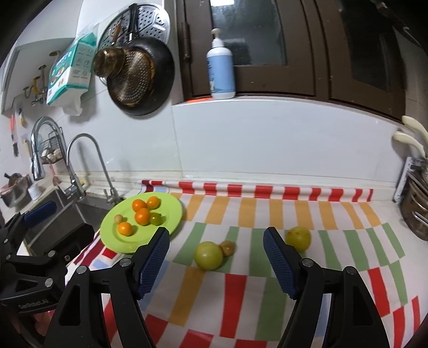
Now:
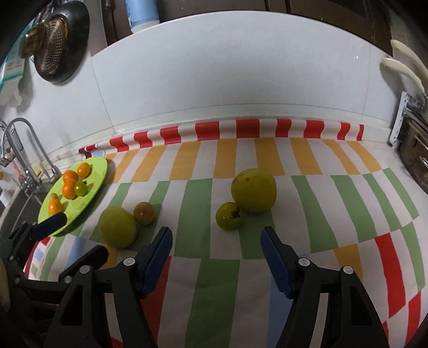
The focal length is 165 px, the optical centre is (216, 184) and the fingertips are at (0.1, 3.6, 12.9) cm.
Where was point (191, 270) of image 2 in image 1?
[260, 284]
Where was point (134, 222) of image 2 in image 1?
[221, 253]
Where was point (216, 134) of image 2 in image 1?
[268, 195]
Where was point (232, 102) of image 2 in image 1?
[282, 172]
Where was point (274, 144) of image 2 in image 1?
[307, 206]
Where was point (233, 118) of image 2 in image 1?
[282, 185]
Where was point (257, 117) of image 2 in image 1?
[298, 185]
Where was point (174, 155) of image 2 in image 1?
[238, 207]
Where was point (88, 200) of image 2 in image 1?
[170, 231]
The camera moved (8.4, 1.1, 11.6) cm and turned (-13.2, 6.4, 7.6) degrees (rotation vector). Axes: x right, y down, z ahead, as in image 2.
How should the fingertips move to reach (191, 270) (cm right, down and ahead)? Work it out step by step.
Match in image 1: (260, 284)
Lens distortion: too large to triangulate
Depth: about 14.4 cm
Right of the camera: about -2.5 cm
Down from the camera: about 8.4 cm
From the fingertips = (right, down, depth) - fingertips = (-2.5, 8.4, 14.4) - (0.1, 3.6, 12.9) = (-2.6, 4.8, 1.5) cm
Would the fingertips close on that exact spot? no
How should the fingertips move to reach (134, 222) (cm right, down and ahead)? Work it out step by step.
Match in image 1: (221, 253)
Lens distortion: too large to triangulate
Depth: about 16.7 cm
Right of the camera: about -9.3 cm
Down from the camera: about 4.3 cm
From the fingertips = (right, down, depth) - fingertips = (-9.3, 4.3, 16.7) - (0.1, 3.6, 12.9) = (-9.4, 0.7, 3.8) cm
Would the fingertips close on that exact spot? no
